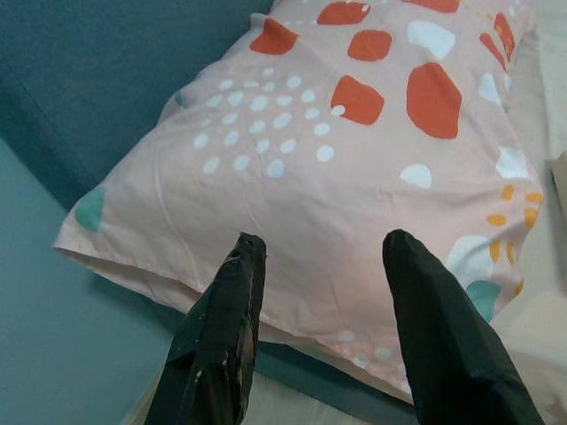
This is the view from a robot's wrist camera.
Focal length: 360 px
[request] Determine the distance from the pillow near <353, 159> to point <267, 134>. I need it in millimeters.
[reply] 70 mm
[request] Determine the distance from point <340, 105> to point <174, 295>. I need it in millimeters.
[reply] 229 mm
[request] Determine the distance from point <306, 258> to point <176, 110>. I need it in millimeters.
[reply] 195 mm
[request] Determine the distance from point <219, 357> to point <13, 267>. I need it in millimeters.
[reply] 438 mm
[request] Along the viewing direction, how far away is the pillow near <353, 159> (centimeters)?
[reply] 25.9 cm
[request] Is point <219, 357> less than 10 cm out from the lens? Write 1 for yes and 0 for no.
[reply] 1
